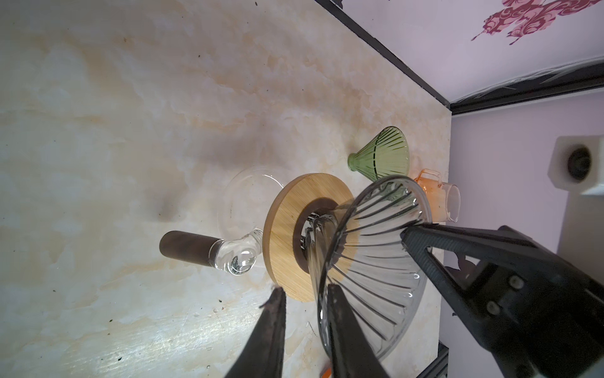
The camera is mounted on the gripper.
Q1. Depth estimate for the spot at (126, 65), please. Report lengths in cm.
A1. 19.3 cm

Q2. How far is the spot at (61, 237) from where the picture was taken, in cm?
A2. 17.1 cm

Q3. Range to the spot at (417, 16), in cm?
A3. 40.5 cm

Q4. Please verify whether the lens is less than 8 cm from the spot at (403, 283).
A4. nope

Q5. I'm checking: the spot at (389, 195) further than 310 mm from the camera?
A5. nope

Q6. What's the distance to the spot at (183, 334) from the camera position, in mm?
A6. 225 mm

